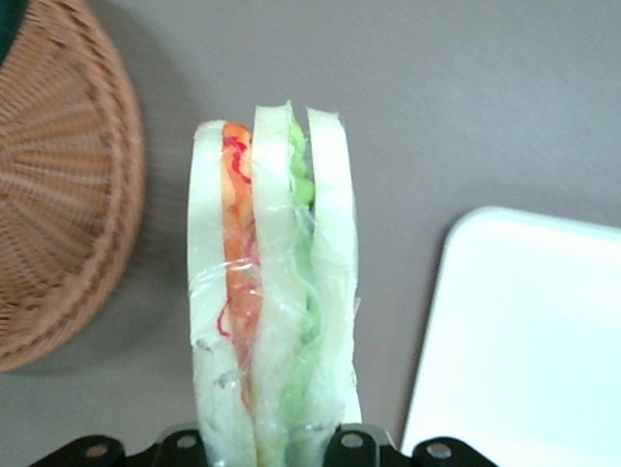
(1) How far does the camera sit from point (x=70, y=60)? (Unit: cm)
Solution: Close to 35.3 centimetres.
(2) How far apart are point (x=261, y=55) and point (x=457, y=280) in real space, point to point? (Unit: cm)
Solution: Roughly 21.3 centimetres in a straight line.
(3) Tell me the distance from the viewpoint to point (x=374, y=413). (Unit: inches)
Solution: Roughly 15.2 inches from the viewpoint.
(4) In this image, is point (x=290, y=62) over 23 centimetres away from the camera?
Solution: yes
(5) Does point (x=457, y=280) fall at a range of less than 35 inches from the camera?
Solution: yes
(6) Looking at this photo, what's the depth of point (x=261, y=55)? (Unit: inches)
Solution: I'd estimate 14.2 inches.
